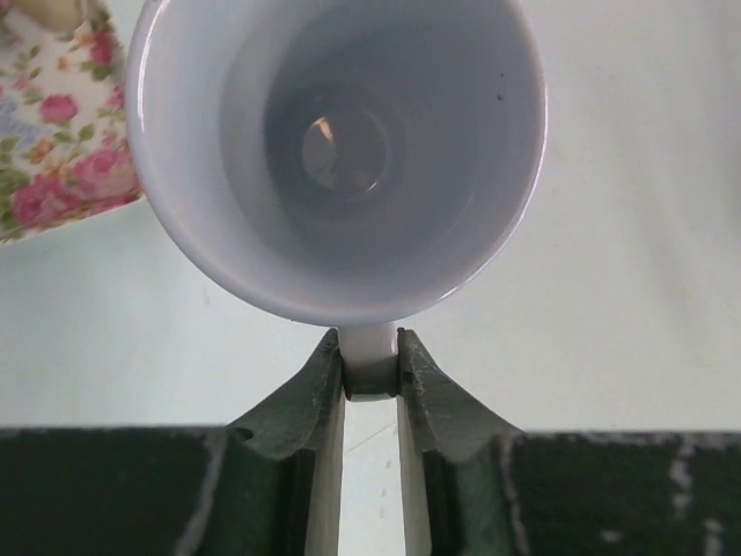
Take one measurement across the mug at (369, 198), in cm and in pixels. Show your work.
Real size ≈ 7.2 cm
Edges: (148, 198), (529, 198)
Size in the image = 529 - 148 = 381 px
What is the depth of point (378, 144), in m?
0.134
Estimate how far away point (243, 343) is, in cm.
25.8
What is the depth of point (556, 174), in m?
0.346
